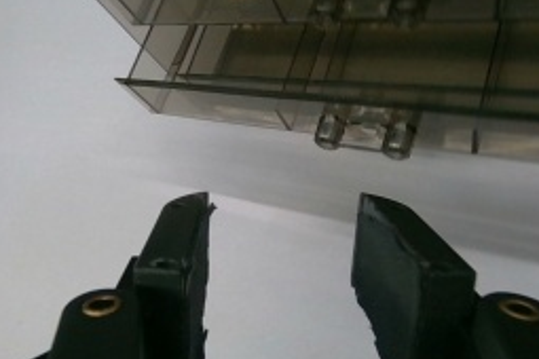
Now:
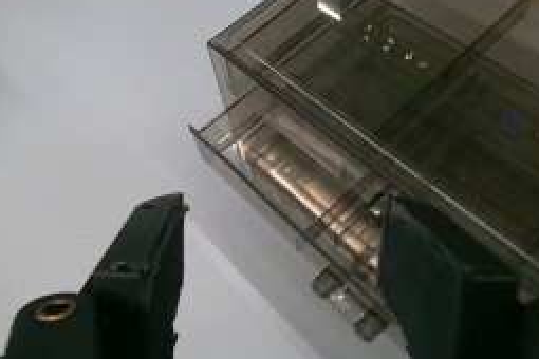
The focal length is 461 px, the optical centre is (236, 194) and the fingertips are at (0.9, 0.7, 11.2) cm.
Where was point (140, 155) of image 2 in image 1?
[107, 161]
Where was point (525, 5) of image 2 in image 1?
out of view
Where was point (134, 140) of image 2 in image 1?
[94, 154]
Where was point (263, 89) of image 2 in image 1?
out of view
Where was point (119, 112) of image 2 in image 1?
[69, 140]
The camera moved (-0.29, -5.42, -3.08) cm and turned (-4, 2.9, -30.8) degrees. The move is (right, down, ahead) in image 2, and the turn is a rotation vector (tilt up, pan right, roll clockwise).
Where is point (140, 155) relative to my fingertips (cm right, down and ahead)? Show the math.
In image 1: (107, 161)
Lens distortion: small
Corrected for the turn = (107, 161) rotated by (4, -2.9, 30.8) degrees = (126, 60)
Parallax in y = 60 − 155 = -95 px
Pixels from centre = 60 − 194 = -134 px
Depth = (focal length × move down − pixels from centre × move ahead) ÷ parallax = (461 × (-5.42) − (-134) × (-3.08)) ÷ (-95) = (-2498.62 − 412.72) ÷ (-95) = -2911.34 ÷ (-95) = 30.6 cm
Right of the camera = (x − centre x) × depth ÷ focal length = (140 − 236) × 30.6 ÷ 461 = -6.4 cm
Down from the camera = (y − centre y) × depth ÷ focal length = (155 − 194) × 30.6 ÷ 461 = -2.6 cm
Offset = (right, down, depth) − fingertips = (-6.4, -2.6, 30.6) − (0.9, 0.7, 11.2) = (-7.3, -3.3, 19.4) cm
Would closing now pinch that exact spot? no
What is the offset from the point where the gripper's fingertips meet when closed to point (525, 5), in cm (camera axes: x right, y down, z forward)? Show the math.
In image 1: out of view, so can't triangulate
Depth by eye ≈ 21.2 cm
Right of the camera ≈ 13.4 cm
Down from the camera ≈ -8.8 cm
Offset = (right, down, depth) − fingertips = (13.4, -8.8, 21.2) − (0.9, 0.7, 11.2) = (12.5, -9.5, 10.0) cm
Would closing now pinch that exact spot? no
